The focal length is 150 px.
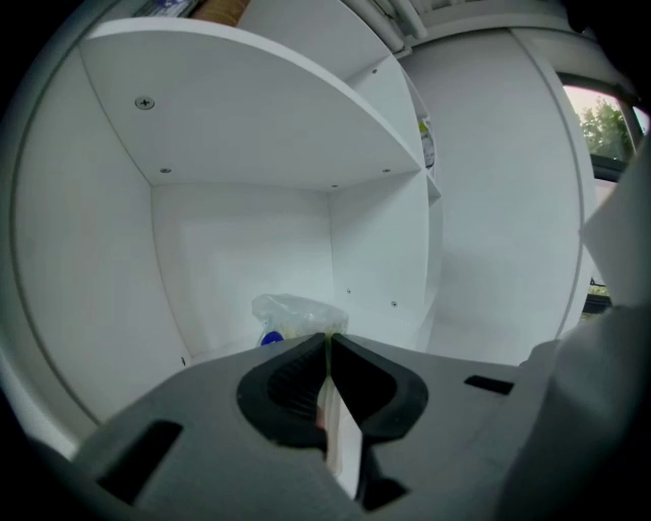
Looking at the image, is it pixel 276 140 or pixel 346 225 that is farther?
pixel 346 225

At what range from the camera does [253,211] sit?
0.874 feet

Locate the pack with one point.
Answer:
(297, 315)

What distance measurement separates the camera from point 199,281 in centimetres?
21.3

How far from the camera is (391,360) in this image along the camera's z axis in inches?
2.63

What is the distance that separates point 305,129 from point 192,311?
310 millimetres

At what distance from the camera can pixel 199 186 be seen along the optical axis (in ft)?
0.635

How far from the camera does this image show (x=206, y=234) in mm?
215

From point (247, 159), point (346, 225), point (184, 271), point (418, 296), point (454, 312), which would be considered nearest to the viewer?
point (247, 159)

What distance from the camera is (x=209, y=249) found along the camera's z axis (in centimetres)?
22.0

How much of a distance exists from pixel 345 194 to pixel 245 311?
13.51 inches

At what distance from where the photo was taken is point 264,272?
297 millimetres

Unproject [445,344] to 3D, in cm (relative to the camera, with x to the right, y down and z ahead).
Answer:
(65.6, 46.8, 65.9)

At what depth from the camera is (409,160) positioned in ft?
0.626

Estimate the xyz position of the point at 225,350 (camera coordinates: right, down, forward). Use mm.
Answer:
(-194, 175, 240)

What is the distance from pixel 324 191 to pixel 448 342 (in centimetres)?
96.2

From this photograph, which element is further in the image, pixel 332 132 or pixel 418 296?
pixel 418 296

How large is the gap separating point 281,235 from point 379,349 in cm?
28.4
